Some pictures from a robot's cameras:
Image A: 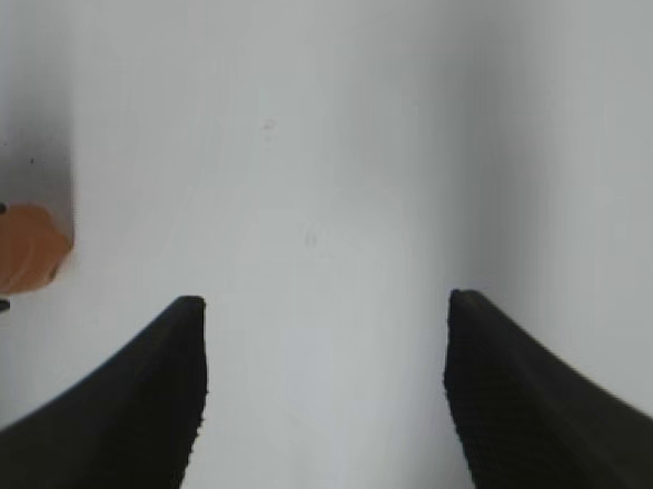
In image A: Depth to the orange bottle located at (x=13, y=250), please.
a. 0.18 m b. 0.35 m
b. 0.35 m
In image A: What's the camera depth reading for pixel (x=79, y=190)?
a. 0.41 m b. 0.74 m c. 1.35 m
a. 0.41 m
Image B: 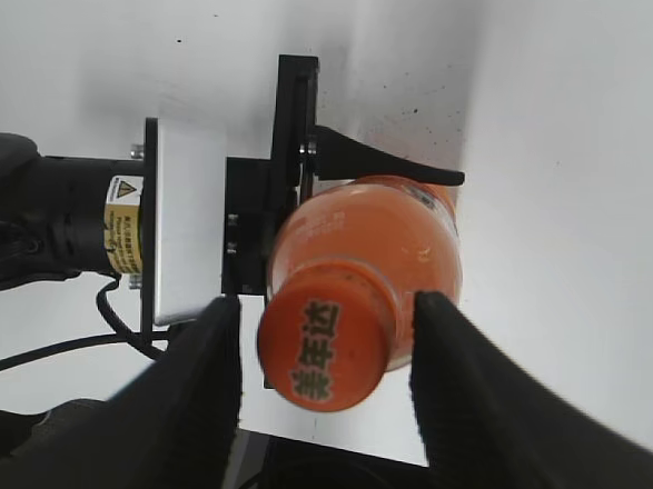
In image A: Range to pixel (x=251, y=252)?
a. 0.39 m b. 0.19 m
a. 0.39 m
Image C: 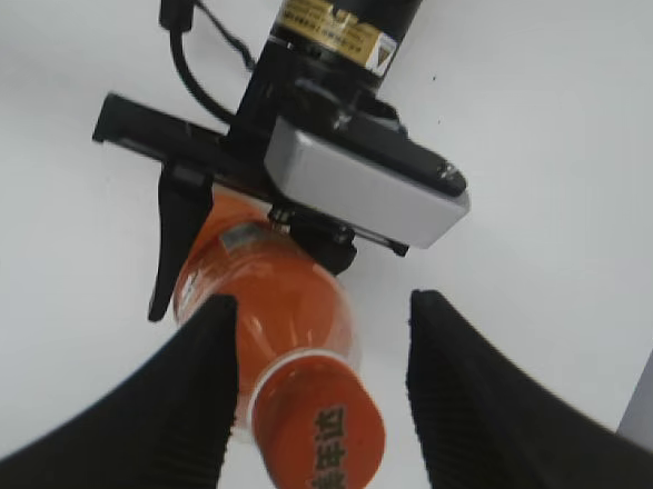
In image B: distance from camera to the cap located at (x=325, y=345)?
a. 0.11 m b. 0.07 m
a. 0.11 m
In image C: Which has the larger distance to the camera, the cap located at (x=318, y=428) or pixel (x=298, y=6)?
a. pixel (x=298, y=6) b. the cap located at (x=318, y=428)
a. pixel (x=298, y=6)
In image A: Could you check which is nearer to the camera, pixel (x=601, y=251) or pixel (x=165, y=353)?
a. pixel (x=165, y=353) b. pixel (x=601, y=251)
a. pixel (x=165, y=353)
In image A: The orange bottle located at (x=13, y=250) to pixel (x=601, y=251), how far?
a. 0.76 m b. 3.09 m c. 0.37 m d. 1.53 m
c. 0.37 m
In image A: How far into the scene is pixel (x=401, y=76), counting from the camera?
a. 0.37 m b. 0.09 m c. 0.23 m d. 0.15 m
a. 0.37 m
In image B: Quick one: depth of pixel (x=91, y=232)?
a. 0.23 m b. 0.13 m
a. 0.23 m
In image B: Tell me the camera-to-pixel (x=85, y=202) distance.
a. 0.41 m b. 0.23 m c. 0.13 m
b. 0.23 m
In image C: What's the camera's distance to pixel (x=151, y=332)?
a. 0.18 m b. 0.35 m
b. 0.35 m
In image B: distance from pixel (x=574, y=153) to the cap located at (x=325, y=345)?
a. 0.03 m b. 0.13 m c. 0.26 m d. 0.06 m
c. 0.26 m
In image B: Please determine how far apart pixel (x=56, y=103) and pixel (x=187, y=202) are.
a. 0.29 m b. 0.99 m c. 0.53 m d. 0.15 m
a. 0.29 m
